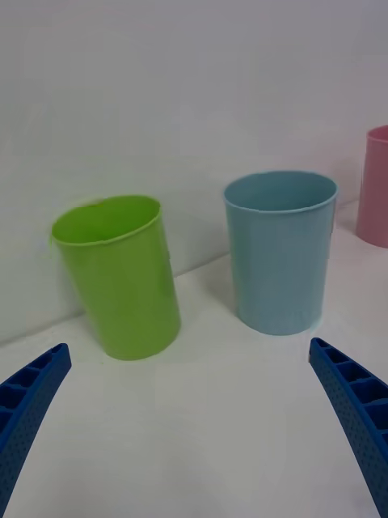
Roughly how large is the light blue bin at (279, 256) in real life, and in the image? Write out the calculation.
Actual size ≈ 26.9 cm
Edge pixels: (280, 171), (280, 335)
Size in pixels = 335 − 171 = 164 px
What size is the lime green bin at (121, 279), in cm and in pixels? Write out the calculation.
Actual size ≈ 26.9 cm
Edge pixels: (102, 200), (131, 360)
Size in pixels = √((131 − 102)² + (360 − 200)²) = 163 px
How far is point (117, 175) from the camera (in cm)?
55.8
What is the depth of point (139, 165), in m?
0.568
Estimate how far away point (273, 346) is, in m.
0.503
